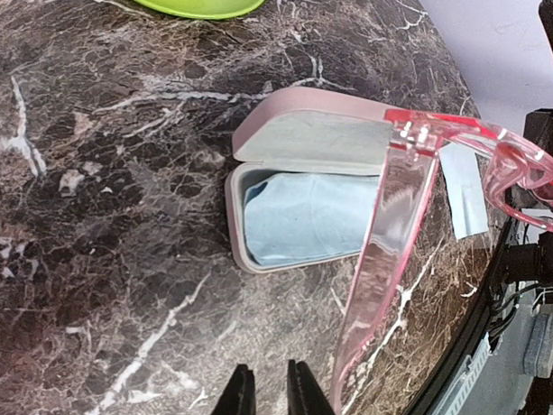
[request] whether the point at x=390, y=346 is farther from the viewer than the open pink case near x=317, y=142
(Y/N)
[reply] Y
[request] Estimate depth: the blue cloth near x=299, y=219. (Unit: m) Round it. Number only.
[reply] 0.22
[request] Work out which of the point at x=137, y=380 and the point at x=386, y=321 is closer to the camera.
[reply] point at x=137, y=380
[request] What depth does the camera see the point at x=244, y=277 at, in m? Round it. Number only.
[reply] 0.19
